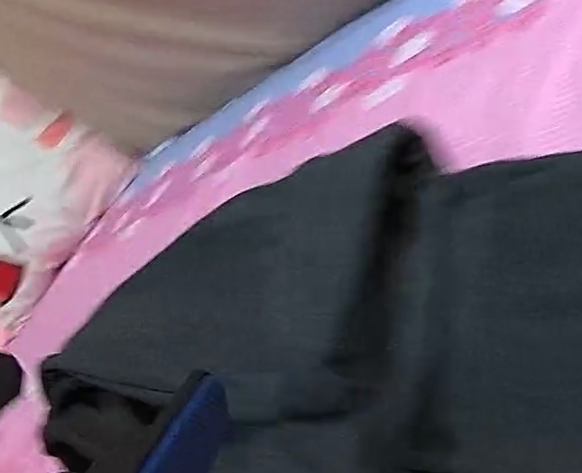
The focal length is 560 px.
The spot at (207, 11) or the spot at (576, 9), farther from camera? The spot at (207, 11).
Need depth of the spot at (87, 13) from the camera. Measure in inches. 25.0 in from the camera.
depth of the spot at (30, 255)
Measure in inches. The spot at (30, 255) sits about 32.3 in away.
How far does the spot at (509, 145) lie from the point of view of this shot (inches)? 9.6 in, roughly.
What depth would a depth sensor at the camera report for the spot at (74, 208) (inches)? I'd say 33.1 in.
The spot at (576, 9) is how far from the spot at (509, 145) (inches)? Approximately 4.8 in.
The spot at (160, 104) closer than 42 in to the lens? Yes.
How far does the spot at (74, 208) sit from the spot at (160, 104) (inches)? Close to 8.7 in.
